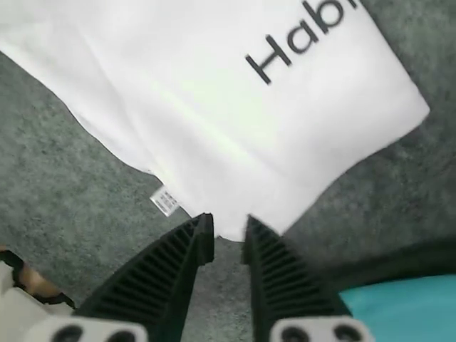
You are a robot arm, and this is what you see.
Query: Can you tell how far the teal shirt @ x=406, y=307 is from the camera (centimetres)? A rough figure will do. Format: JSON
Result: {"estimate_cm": 20}
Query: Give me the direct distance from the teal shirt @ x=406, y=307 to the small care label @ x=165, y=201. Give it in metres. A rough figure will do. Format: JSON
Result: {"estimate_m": 0.17}
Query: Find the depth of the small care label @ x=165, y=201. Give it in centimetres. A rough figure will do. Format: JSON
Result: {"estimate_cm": 21}
